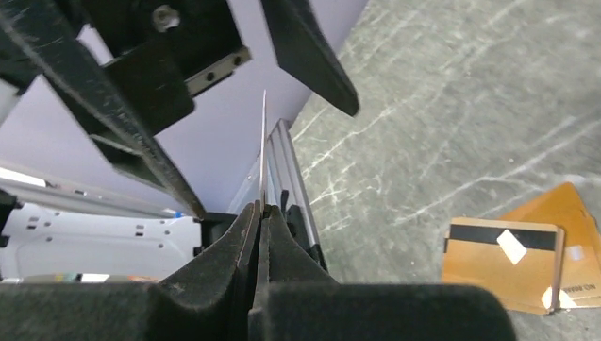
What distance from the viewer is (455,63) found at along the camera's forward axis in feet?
1.320

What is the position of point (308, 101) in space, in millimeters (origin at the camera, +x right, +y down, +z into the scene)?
(13, -112, 667)

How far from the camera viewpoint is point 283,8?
0.664 ft

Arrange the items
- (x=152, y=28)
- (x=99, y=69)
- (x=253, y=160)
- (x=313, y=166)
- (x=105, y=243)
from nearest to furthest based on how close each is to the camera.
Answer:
(x=99, y=69)
(x=152, y=28)
(x=105, y=243)
(x=313, y=166)
(x=253, y=160)

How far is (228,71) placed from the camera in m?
0.246

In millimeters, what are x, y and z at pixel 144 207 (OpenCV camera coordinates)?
(-310, 73, 797)

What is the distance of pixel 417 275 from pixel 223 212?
56.3 cm

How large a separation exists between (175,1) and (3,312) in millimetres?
211

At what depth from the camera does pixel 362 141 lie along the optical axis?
19.91 inches

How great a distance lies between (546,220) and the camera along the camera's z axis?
0.288 meters

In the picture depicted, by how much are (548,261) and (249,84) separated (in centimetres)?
51.1

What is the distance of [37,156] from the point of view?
68.0 cm

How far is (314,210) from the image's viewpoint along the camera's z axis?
564 millimetres

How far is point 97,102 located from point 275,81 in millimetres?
523

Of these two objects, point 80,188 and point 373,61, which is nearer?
point 373,61

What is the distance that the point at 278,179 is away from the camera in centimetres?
67.7

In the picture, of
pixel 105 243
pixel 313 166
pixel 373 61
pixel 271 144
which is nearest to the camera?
pixel 105 243

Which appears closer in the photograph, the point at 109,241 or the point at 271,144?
the point at 109,241

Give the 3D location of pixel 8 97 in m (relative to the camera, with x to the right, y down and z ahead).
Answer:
(-0.211, -0.052, 0.281)

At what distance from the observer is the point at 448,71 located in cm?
40.8

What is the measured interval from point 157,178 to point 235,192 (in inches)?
26.00

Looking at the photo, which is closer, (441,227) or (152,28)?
(152,28)

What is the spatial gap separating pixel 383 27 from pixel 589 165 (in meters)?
0.323
